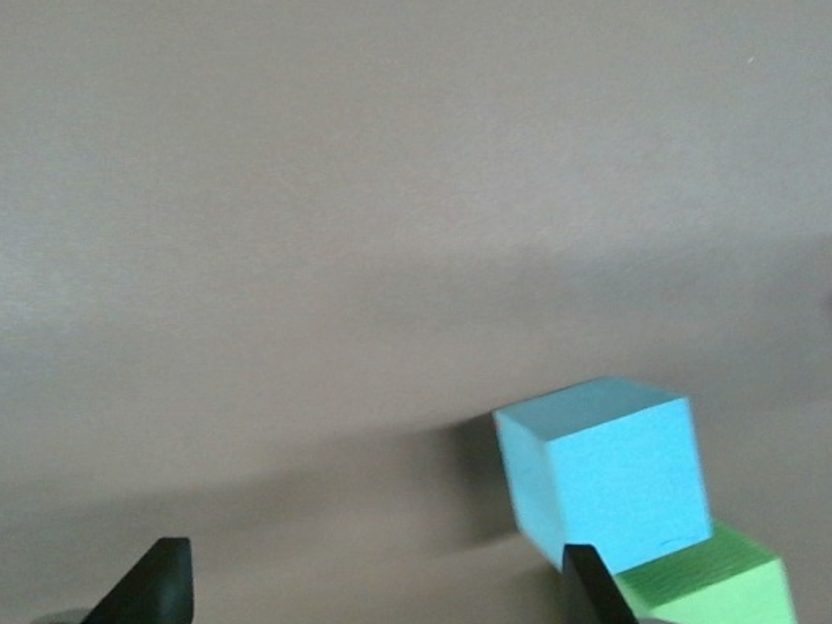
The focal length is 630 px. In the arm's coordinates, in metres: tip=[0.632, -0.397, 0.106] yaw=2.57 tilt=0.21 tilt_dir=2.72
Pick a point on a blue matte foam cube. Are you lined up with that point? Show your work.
Blue matte foam cube: at (600, 459)
Going straight down, the gripper lands at: (340, 469)
Error right in the picture ~ 0.090 m
Error up in the picture ~ 0.012 m
Picture right, in the arm's axes = (cos(yaw), sin(yaw)) = (cos(2.57), sin(2.57)) = (-0.841, 0.541)
Picture up, in the arm's axes = (-sin(yaw), cos(yaw)) = (-0.541, -0.841)
Move = error right * picture right + error up * picture up = 0.090 * (-0.841, 0.541) + 0.012 * (-0.541, -0.841) = (-0.082, 0.039) m
New position = tip + move = (0.632, -0.397) + (-0.082, 0.039) = (0.550, -0.358) m
Distance to move = sqrt((-0.082)**2 + 0.039**2) = 0.091 m
Lined up (within 0.02 m)? 0.091 >= 0.02, so no
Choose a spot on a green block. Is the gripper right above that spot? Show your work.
Green block: at (724, 589)
Going straight down, the gripper lands at: (340, 469)
Error right in the picture ~ 0.146 m
Error up in the picture ~ -0.046 m
Picture right, in the arm's axes = (cos(yaw), sin(yaw)) = (cos(2.57), sin(2.57)) = (-0.841, 0.541)
Picture up, in the arm's axes = (-sin(yaw), cos(yaw)) = (-0.541, -0.841)
Move = error right * picture right + error up * picture up = 0.146 * (-0.841, 0.541) + (-0.046) * (-0.541, -0.841) = (-0.098, 0.118) m
New position = tip + move = (0.632, -0.397) + (-0.098, 0.118) = (0.534, -0.279) m
Distance to move = sqrt((-0.098)**2 + 0.118**2) = 0.153 m
Lined up (within 0.02 m)? 0.153 >= 0.02, so no
